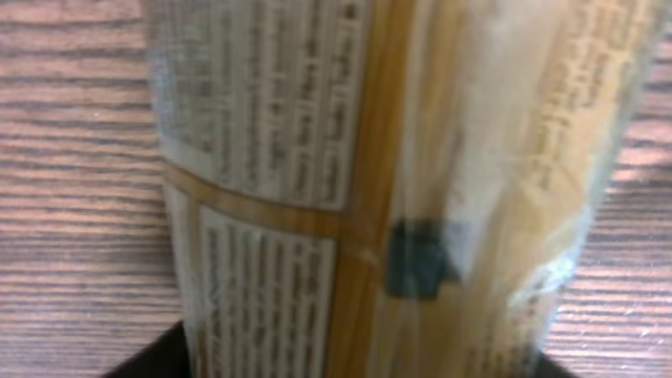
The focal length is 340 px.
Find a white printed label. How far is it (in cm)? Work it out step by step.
Location: (267, 266)
Endpoints: (206, 292), (330, 292)
Size in the image = 330 - 206 = 124 px
Actual size: about 2.3 cm
Depth = focal length * actual size / size in the image = 340 * 2.3 / 124 = 6.3 cm
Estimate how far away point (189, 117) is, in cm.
6.0
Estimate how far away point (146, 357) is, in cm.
6.1
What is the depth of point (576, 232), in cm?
8.6
